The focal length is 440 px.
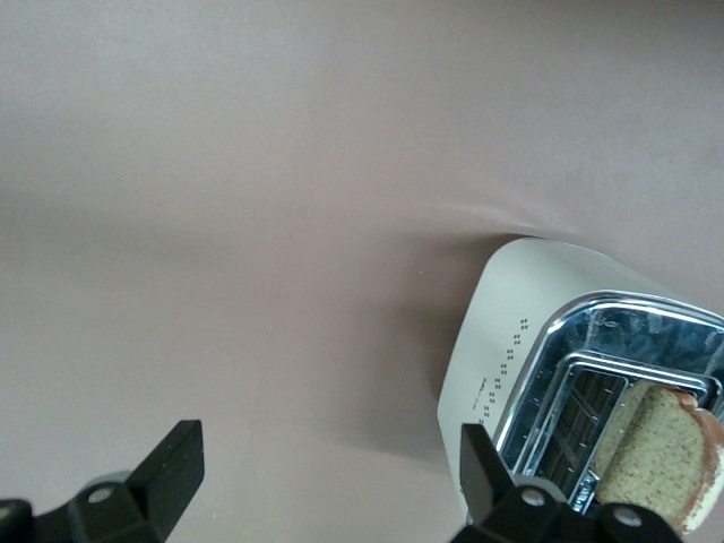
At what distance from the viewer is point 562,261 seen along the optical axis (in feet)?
1.18

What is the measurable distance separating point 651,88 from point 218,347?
20.18 inches

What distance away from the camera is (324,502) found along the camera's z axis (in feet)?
1.85

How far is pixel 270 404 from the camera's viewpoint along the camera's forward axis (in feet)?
1.69

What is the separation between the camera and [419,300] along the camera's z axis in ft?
1.56

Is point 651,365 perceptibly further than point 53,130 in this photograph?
No

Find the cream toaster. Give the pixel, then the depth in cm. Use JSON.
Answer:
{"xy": [509, 327], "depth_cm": 34.7}

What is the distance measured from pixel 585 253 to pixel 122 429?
556 mm

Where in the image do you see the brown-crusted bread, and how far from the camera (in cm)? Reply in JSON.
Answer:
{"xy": [663, 454], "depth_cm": 29.7}

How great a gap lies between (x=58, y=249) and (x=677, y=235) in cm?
65.0

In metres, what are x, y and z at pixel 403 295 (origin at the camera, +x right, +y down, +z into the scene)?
(0.041, 0.024, 0.473)

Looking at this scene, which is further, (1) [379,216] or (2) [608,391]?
(1) [379,216]

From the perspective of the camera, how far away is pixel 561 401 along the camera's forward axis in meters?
0.31

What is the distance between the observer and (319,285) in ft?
1.54

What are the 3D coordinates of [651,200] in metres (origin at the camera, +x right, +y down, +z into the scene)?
(0.292, -0.074, 0.443)

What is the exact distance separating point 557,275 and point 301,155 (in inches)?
10.11

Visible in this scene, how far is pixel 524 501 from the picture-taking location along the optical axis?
4.03 inches

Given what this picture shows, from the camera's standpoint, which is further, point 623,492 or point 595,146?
point 595,146

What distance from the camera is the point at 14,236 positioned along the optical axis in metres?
0.45
